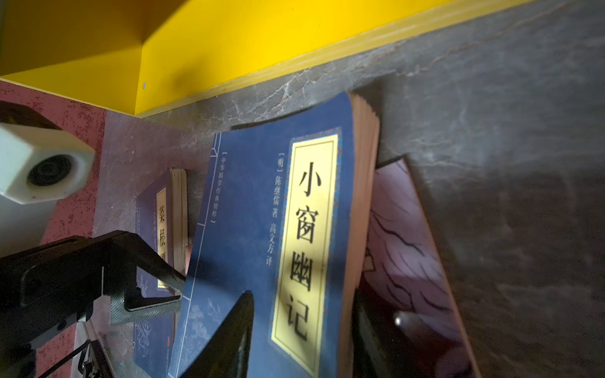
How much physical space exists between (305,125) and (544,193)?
0.288 ft

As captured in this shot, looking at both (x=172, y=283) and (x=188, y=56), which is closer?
(x=172, y=283)

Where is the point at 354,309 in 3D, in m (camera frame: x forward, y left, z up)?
(0.083, -0.022, -0.046)

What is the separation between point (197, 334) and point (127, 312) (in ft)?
0.241

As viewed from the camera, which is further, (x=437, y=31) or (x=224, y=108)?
(x=224, y=108)

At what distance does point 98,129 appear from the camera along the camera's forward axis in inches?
21.21

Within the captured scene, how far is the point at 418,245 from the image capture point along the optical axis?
8.1 centimetres

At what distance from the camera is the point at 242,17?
16.0 centimetres

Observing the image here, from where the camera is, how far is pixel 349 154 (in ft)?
0.277

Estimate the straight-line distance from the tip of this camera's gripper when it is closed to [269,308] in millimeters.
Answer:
18

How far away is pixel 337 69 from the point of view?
0.118m

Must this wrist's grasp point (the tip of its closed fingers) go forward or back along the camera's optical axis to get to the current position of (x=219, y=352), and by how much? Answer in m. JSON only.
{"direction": "back", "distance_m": 0.029}

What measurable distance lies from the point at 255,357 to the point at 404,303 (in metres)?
0.077

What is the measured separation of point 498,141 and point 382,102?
0.046m

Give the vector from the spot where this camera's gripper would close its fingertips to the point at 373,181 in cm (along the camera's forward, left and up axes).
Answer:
(0.0, -3.4, 5.1)

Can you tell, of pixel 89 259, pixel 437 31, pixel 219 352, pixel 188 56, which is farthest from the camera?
pixel 188 56

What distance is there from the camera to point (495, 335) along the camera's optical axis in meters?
0.070

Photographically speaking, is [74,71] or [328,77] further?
[74,71]

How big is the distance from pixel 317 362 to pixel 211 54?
8.54 inches

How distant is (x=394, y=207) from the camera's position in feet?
0.290

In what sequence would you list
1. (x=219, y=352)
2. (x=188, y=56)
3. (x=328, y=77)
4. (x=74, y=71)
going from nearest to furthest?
(x=219, y=352) < (x=328, y=77) < (x=188, y=56) < (x=74, y=71)

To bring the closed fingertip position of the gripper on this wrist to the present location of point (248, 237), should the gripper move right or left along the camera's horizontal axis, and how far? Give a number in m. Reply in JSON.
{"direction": "left", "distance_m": 0.028}

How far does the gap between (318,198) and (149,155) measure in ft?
0.989

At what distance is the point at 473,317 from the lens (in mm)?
74

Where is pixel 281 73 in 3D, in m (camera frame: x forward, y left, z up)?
(0.143, 0.012, 0.069)

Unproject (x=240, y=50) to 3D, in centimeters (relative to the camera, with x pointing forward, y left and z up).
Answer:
(16.0, 4.4, 9.3)

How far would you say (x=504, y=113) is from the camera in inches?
2.91
